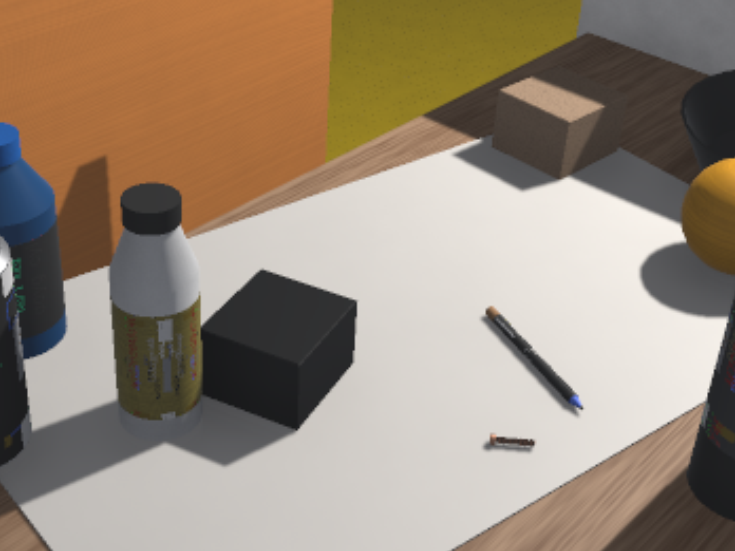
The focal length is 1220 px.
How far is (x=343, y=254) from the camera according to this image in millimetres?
835

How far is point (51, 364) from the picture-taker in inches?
28.33

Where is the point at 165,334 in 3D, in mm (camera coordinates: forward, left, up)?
(631, 104, -30)

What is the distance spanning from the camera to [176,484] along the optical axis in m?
0.644

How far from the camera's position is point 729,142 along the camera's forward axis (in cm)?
99.9

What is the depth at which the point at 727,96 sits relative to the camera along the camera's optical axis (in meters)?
1.015

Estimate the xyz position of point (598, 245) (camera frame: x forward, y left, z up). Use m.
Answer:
(0.863, -0.164, 0.021)

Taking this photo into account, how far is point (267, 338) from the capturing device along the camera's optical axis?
26.52 inches

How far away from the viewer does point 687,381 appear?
2.430ft

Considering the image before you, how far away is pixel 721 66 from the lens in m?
1.111
